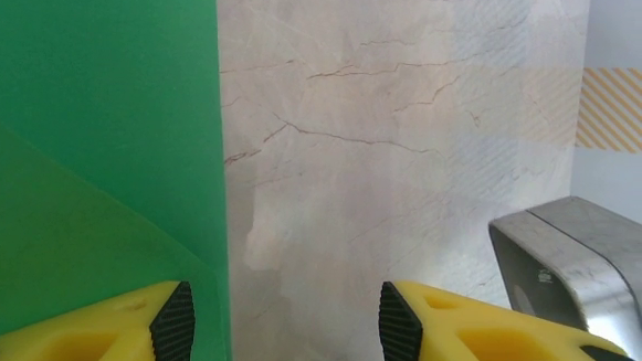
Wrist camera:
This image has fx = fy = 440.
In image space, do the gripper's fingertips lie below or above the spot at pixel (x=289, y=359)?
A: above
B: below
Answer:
A
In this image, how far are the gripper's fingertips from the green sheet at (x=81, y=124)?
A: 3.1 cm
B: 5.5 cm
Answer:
B
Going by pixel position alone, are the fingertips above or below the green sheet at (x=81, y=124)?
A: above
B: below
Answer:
B
